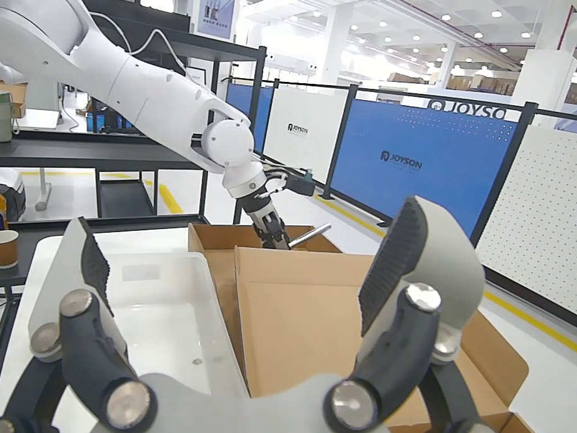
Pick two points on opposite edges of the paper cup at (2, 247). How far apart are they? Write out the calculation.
Real size: about 10.8 cm
Edges: (2, 230), (2, 268)
Size in pixels = 268 - 230 = 38 px
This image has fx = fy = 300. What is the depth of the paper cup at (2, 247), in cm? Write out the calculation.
Distance = focal length * real size / size in pixels = 300 * 10.8 / 38 = 85.3 cm
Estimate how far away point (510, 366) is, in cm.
32.6
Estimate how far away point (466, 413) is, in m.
0.06
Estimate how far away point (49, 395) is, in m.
0.07
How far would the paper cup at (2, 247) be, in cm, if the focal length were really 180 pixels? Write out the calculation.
Distance = focal length * real size / size in pixels = 180 * 10.8 / 38 = 51.2 cm
